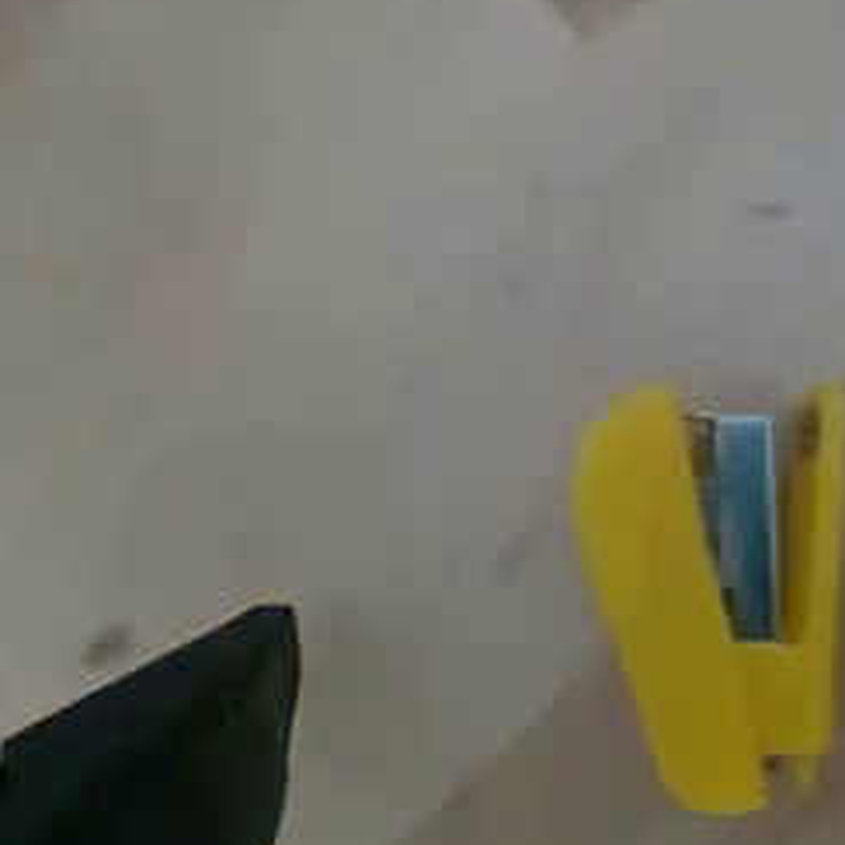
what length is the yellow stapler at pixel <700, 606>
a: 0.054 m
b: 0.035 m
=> b
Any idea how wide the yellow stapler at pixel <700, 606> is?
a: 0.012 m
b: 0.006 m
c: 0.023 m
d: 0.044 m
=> c
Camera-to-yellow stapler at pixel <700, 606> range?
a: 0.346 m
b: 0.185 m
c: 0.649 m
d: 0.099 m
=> d
